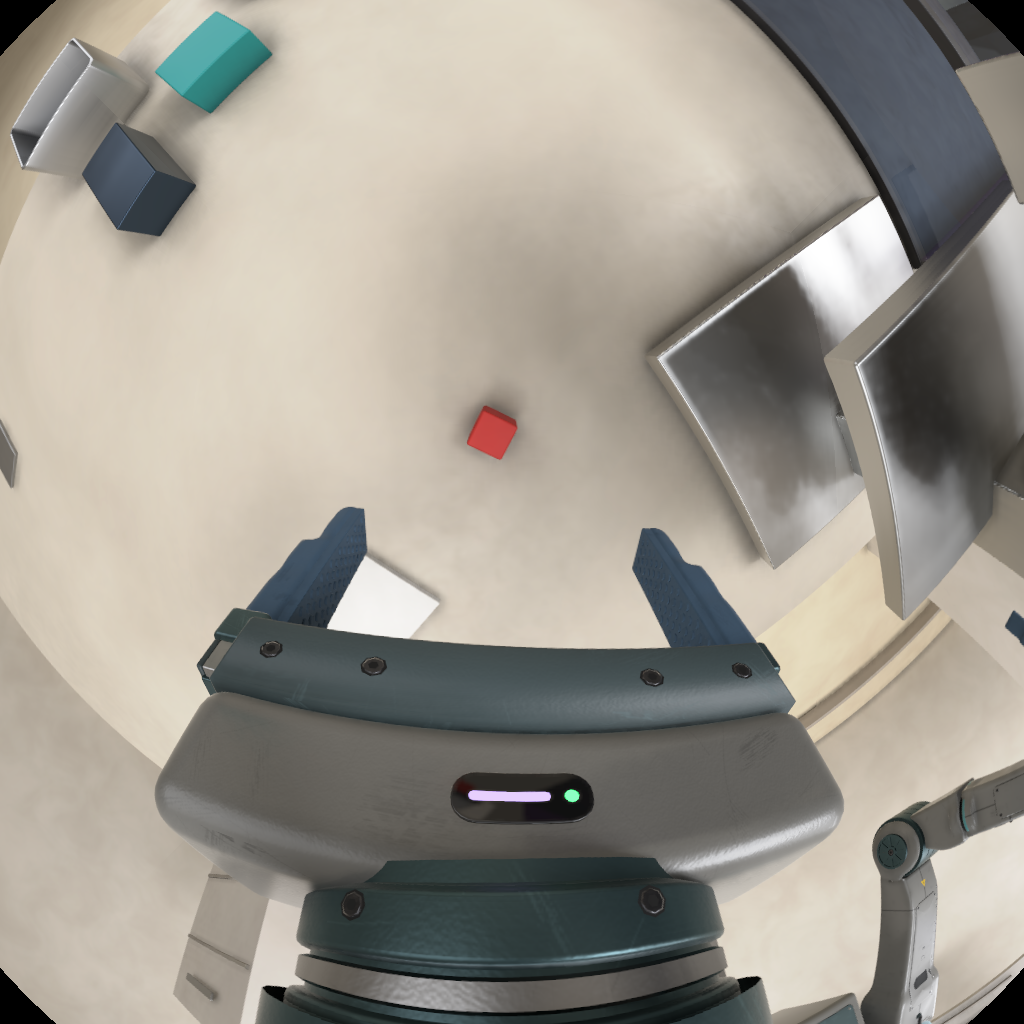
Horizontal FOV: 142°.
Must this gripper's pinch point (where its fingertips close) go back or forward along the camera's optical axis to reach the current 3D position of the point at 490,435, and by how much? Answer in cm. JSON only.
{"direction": "forward", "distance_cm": 12.4}

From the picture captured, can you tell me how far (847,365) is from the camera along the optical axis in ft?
0.360

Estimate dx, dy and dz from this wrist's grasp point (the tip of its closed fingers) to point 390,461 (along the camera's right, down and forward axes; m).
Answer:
(-0.094, -0.052, 0.158)

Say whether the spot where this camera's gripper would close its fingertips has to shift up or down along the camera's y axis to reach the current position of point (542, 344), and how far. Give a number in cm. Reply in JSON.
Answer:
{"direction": "up", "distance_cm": 13.5}

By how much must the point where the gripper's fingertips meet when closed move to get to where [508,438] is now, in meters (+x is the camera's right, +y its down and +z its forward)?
(0.001, -0.063, 0.125)

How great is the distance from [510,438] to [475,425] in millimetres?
26

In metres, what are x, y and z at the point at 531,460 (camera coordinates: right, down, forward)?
(0.015, -0.041, 0.325)

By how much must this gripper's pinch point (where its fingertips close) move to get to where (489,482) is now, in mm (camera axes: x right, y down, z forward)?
(-15, -35, 168)

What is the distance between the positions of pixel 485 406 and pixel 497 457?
4.0cm

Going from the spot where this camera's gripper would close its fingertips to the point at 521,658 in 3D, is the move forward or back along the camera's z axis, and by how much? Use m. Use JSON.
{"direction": "back", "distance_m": 0.091}

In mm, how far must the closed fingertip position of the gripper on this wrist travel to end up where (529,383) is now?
175

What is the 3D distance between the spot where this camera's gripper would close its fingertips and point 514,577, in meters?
0.210

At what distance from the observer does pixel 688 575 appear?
12.8cm

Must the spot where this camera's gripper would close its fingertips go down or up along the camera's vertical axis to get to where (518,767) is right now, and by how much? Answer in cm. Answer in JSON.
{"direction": "down", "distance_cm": 2.5}

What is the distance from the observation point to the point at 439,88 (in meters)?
0.197

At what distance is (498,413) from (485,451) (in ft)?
0.101

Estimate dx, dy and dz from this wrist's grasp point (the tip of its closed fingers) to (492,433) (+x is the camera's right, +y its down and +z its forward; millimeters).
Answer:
(-10, -66, 124)

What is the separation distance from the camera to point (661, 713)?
0.201ft

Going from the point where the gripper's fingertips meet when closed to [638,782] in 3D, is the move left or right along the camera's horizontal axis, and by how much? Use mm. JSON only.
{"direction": "right", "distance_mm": 22}

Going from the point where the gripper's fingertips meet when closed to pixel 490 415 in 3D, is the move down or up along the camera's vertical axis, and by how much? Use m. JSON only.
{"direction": "up", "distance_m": 0.078}
